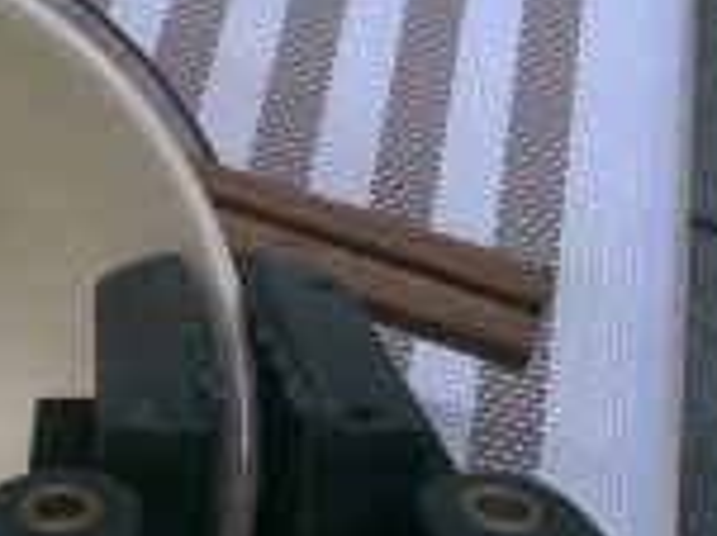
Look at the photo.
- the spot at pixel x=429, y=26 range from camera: 0.211 meters
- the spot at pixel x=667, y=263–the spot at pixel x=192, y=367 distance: 0.135 meters
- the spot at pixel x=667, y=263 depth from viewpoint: 0.198 meters
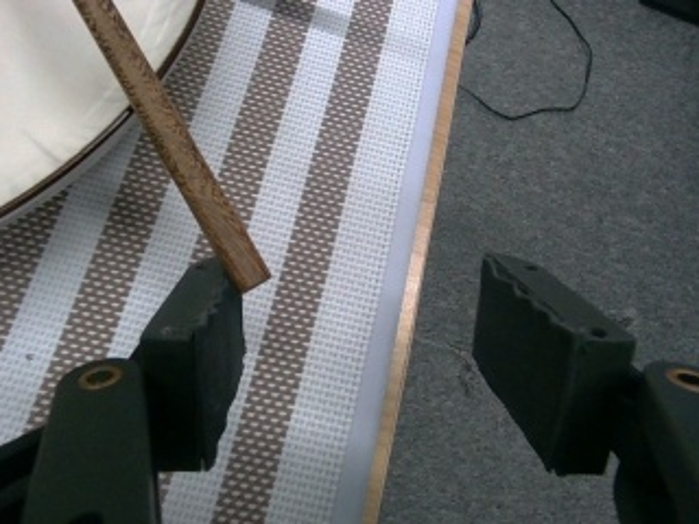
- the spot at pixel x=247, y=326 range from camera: 0.115 meters
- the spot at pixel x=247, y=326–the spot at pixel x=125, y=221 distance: 0.040 meters
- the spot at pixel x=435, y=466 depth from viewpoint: 0.754 meters
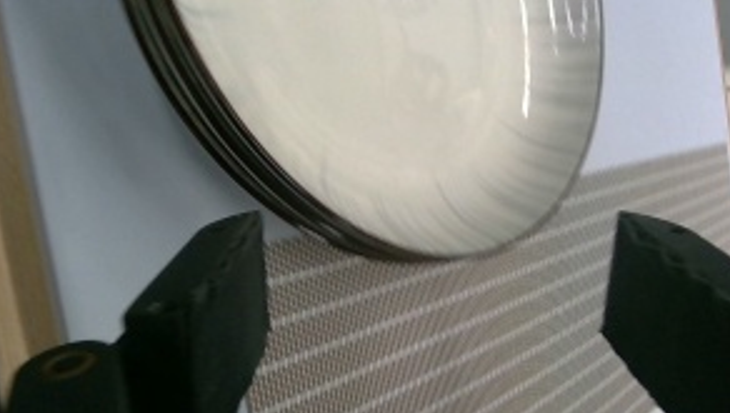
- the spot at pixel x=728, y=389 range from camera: 0.069 meters
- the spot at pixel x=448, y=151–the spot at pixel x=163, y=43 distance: 0.113 meters
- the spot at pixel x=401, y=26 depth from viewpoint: 0.198 meters
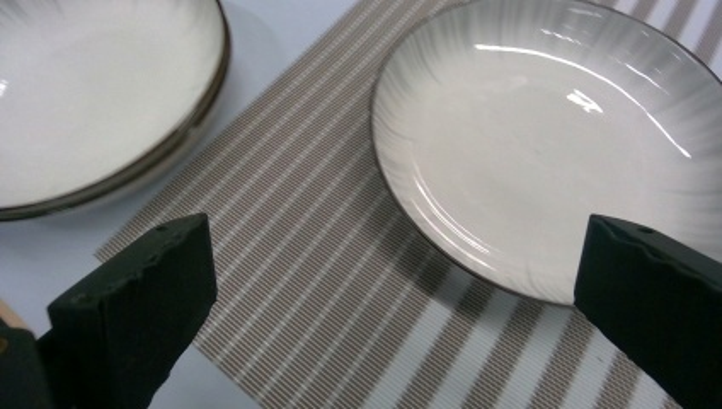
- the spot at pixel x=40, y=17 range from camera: 0.234 meters
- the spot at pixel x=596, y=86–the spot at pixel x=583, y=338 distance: 0.143 meters
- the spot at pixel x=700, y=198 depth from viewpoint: 0.175 meters
